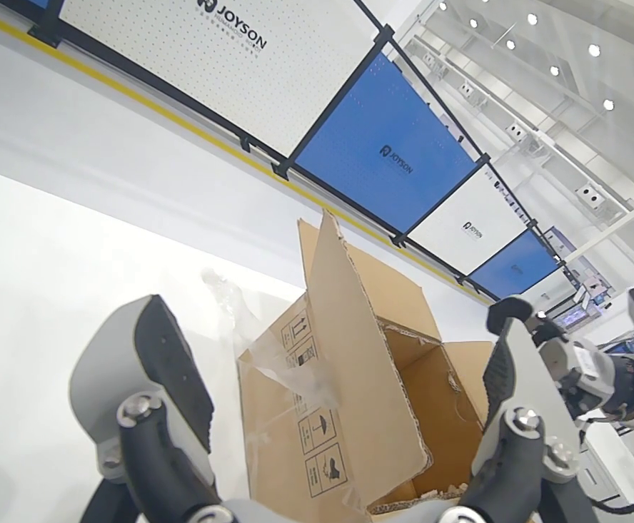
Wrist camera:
### the depth at the box seen at (343, 386)? Use metres. A rough figure will do. Just the number.
0.3

### Estimate the true distance between the spot at pixel (137, 232) and the box seen at (343, 386). Use metres. A rough figure will do. Just the number.
0.4

### closest to cam between the spot at pixel (137, 232) and the spot at pixel (365, 139)?
spot at pixel (137, 232)

### In three-dimensional space, how far apart are the spot at pixel (116, 68) and the spot at pixel (151, 262)? Use metres. A rough figure will do. Just the number.
2.1

### The spot at pixel (623, 35): more than 2 m from the lens or not? True or false?
true

### How much farther from the viewer is the spot at pixel (565, 38) than the spot at pixel (116, 68)? Use metres. A rough figure will do. Just the number.
3.2

### Can you measure the spot at pixel (565, 38) to the spot at pixel (539, 229)? Use metres. A rough figure will do. Just the number.
3.8

